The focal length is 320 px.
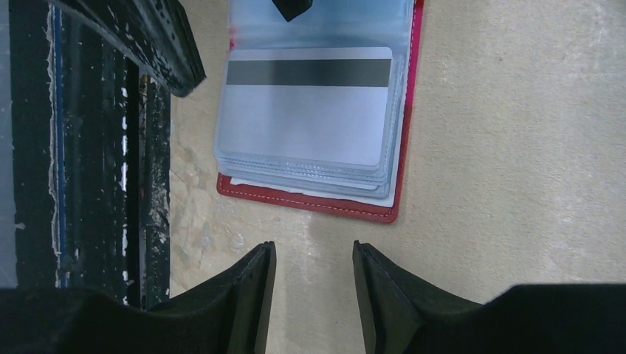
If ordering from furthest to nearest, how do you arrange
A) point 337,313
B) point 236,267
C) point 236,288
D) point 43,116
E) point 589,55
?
1. point 43,116
2. point 337,313
3. point 589,55
4. point 236,267
5. point 236,288

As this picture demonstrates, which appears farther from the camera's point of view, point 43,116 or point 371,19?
point 43,116

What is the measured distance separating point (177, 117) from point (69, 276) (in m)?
0.152

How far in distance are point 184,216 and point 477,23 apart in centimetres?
19.4

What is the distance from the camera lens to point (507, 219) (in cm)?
14.4

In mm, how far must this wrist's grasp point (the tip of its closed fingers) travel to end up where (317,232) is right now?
27

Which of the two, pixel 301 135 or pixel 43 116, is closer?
pixel 301 135

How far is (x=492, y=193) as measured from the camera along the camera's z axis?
0.145 metres

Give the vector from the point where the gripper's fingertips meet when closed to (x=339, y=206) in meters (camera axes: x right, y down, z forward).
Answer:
(0.012, -0.014, 0.014)

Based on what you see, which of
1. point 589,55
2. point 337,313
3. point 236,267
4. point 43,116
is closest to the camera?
point 236,267

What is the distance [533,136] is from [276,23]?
0.438 ft

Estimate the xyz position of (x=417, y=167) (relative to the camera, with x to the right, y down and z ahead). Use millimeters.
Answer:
(48, -7, 156)

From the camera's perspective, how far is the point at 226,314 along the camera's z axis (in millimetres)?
69

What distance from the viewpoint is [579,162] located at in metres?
0.134

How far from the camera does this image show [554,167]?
0.448 ft

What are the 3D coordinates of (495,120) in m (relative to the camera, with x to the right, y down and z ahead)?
(0.079, -0.027, 0.143)

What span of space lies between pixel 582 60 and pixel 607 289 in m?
0.138

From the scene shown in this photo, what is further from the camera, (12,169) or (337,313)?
(12,169)

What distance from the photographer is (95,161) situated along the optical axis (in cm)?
22.3

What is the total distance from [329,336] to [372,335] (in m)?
0.083

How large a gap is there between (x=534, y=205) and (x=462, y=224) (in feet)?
0.102

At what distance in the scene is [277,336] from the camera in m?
0.189

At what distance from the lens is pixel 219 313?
0.067 m

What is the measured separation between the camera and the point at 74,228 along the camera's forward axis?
233 mm

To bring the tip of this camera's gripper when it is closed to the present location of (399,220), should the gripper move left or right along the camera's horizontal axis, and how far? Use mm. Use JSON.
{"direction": "right", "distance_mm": 42}

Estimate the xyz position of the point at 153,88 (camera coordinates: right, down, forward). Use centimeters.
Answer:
(-10.8, -6.1, 20.8)

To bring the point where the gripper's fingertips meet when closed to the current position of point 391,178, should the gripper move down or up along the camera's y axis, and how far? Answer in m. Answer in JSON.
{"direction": "up", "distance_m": 0.028}
